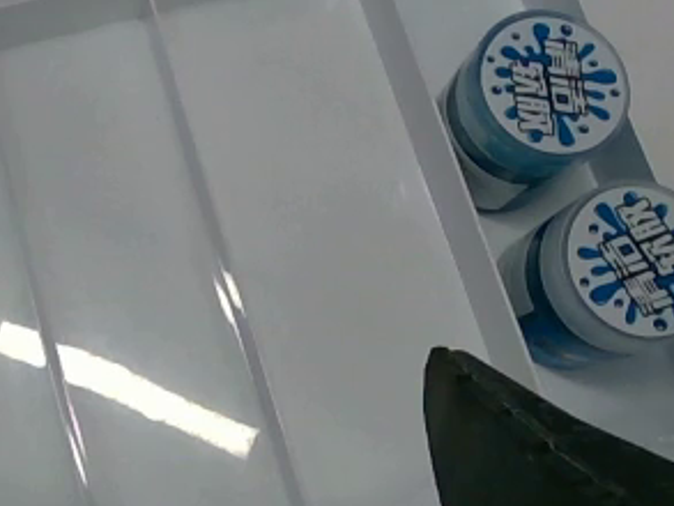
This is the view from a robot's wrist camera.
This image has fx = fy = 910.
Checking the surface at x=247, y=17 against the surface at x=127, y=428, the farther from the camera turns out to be the surface at x=247, y=17.
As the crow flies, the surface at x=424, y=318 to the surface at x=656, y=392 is 108 mm.
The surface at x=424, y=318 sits 403 mm from the camera.
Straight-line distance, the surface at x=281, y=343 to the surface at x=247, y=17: 154 mm.
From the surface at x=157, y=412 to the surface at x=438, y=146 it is 165 mm.
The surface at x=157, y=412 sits 370 mm from the camera.
